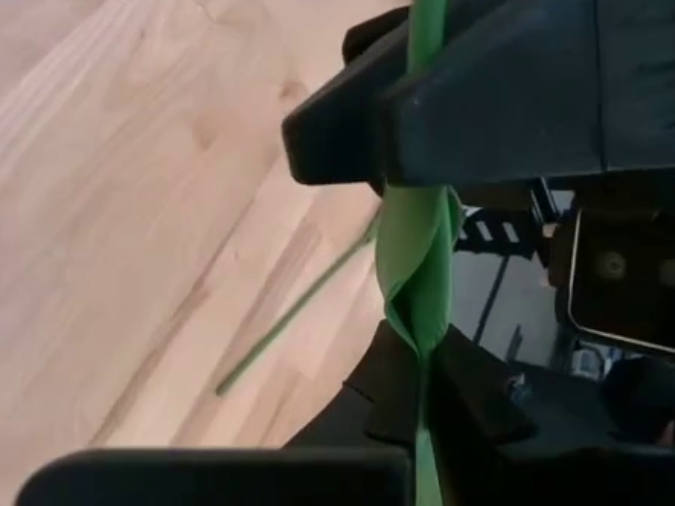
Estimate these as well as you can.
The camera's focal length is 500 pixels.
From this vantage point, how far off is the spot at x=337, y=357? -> 42.8 cm.
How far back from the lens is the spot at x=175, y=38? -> Its depth is about 29.9 cm.
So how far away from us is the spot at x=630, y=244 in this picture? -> About 14.6 cm.
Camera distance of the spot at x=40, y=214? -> I'd estimate 25.4 cm.
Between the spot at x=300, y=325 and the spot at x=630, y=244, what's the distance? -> Just about 28.1 cm.
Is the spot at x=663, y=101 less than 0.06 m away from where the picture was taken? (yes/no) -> no
